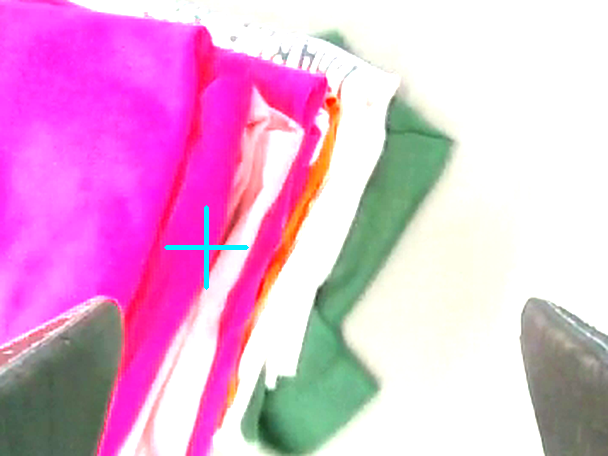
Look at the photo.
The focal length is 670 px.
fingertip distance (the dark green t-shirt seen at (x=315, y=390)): 21.5 cm
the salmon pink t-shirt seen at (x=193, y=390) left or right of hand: left
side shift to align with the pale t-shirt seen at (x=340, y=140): right: 0.7 cm
